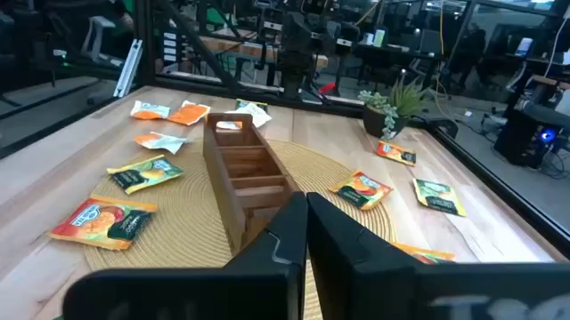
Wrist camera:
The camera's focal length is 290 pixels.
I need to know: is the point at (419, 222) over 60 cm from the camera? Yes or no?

no

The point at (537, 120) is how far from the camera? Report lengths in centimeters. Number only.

280.0

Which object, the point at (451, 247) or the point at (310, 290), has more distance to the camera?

point at (451, 247)

